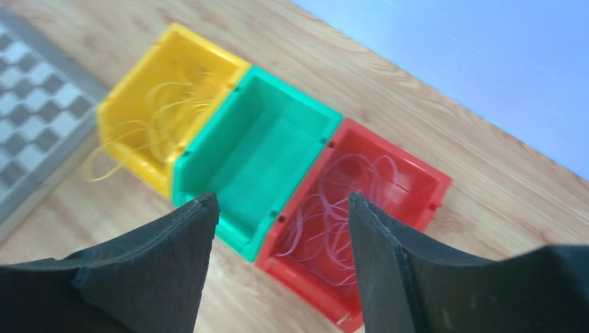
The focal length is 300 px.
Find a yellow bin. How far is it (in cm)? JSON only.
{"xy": [156, 110], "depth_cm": 39.5}
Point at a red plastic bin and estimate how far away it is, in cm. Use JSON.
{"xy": [420, 189], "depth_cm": 31.9}
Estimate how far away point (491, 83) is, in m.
0.329
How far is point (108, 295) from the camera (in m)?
0.062
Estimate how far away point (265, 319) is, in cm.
33.3
